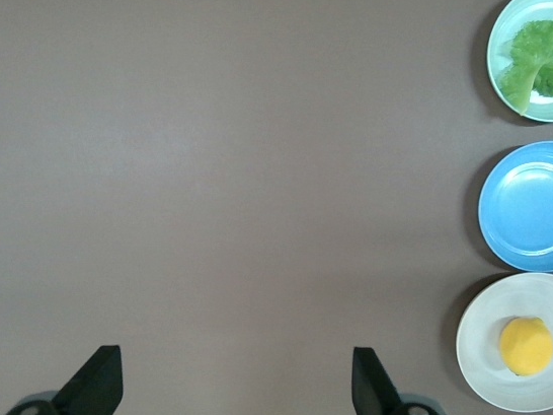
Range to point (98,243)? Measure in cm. ~62.1 cm
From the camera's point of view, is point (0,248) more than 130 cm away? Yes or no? no
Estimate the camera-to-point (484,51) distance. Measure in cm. ~60.8 cm
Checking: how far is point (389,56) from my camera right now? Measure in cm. ~60.6 cm
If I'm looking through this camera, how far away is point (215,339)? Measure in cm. ~63.3 cm
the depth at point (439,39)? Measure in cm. ~60.6 cm
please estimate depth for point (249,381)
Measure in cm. ~63.9 cm
